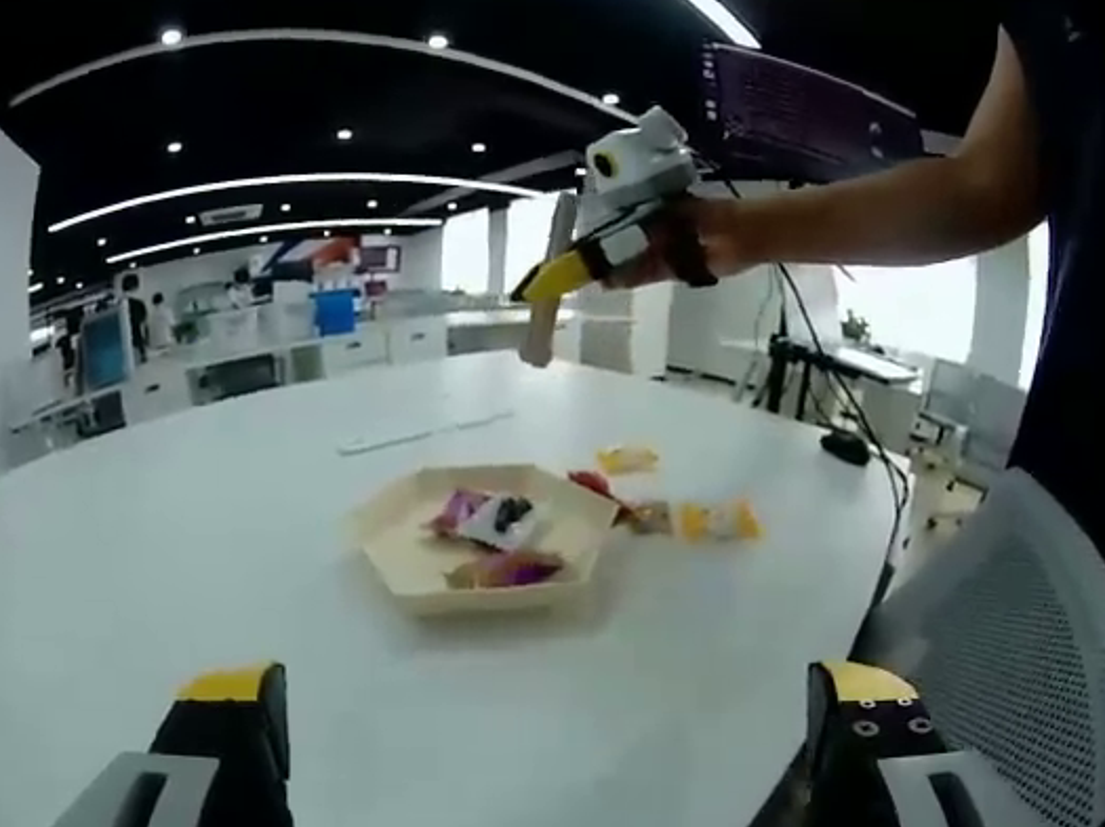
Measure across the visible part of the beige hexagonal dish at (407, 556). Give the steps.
Physical size: about 20.5 cm
Edges: (359, 543), (605, 534)
Size in the image = sqrt((605 - 359)^2 + (543 - 534)^2) = 246 px
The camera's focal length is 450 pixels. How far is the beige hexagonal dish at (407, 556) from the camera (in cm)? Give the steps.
Distance = focal length * physical size / size in the image = 450 * 20.5 / 246 = 37.5 cm
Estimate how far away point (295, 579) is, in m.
0.311
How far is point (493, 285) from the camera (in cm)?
576.6
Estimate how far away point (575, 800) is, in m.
0.169
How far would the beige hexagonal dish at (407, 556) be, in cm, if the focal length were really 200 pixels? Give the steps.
Distance = focal length * physical size / size in the image = 200 * 20.5 / 246 = 16.7 cm
